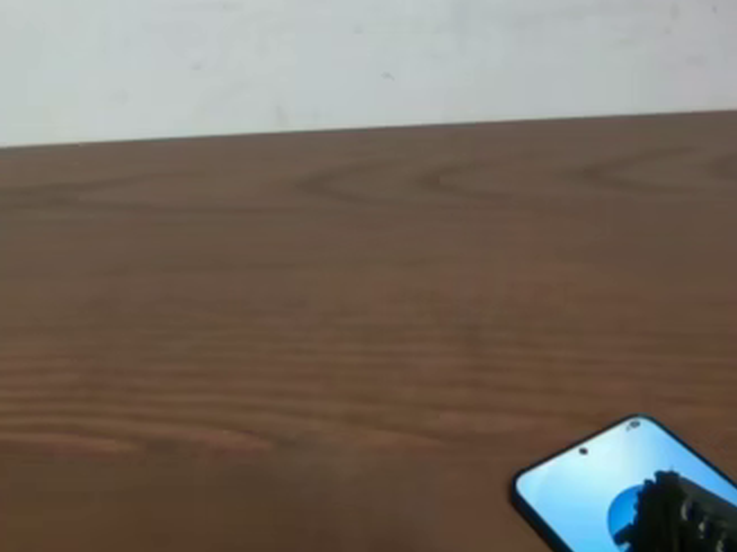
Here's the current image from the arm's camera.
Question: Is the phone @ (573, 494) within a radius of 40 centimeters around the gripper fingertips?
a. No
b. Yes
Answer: b

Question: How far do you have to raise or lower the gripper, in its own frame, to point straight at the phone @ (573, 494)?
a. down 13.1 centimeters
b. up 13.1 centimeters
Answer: a

